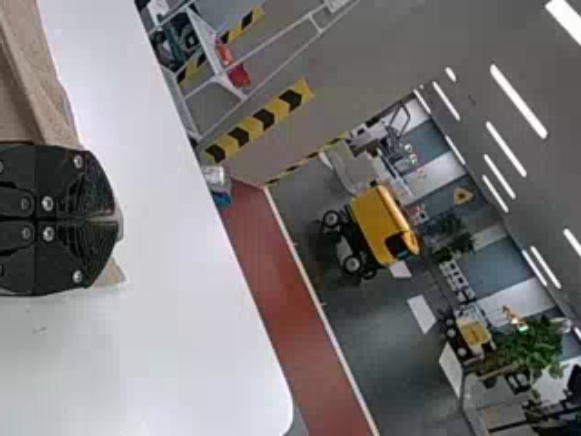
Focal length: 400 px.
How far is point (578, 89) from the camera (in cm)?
382.2
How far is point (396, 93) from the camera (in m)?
2.580
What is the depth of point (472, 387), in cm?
661.0
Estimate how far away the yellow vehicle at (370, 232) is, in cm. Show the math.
True size ≈ 74.3 cm
Edge pixels: (354, 200), (387, 266)
Size in pixels = √((387 − 354)² + (266 − 200)²) = 74 px
Depth = focal length × true size / size in pixels = 400 × 74.3 / 74 = 401.6 cm
